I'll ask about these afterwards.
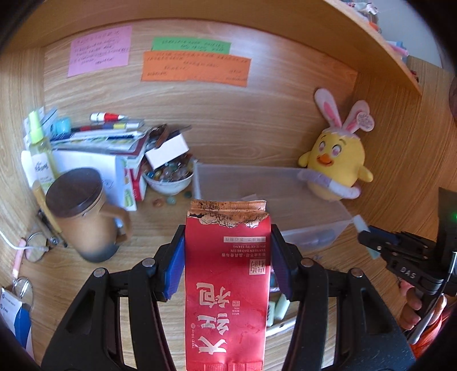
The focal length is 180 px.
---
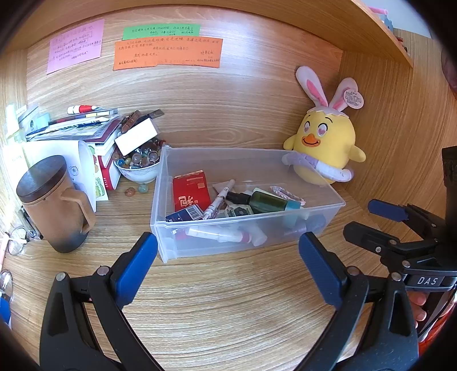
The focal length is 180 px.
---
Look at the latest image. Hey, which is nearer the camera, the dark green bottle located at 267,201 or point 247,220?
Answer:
point 247,220
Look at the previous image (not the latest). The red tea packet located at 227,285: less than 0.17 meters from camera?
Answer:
yes
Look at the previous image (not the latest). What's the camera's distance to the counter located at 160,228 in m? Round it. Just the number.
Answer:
0.27
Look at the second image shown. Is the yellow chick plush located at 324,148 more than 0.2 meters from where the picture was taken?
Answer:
yes
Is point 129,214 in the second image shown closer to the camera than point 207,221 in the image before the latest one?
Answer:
no
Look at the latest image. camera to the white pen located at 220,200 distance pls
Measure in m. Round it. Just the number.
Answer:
0.25
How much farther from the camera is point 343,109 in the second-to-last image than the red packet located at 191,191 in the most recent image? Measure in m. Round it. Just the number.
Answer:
0.12
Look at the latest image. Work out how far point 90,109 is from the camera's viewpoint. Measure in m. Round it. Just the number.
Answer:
0.24
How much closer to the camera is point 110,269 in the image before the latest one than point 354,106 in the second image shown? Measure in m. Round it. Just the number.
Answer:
0.10
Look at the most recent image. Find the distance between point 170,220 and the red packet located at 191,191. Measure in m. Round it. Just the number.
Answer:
0.06
